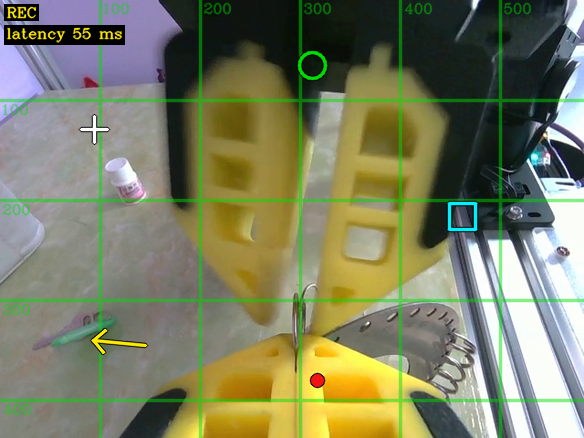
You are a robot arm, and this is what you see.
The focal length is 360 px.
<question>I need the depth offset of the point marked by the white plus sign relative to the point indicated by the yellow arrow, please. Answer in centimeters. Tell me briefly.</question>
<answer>Close to 27.1 centimeters.</answer>
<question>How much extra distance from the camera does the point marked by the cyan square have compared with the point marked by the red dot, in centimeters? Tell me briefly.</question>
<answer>About 28.1 centimeters further away.</answer>
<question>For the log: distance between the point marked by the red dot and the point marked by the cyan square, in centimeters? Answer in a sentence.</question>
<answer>It comes to 32.6 centimeters.</answer>
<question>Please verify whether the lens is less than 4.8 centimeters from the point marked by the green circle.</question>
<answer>No</answer>
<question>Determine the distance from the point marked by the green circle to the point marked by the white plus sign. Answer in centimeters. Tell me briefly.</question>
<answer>roughly 57.8 centimeters</answer>
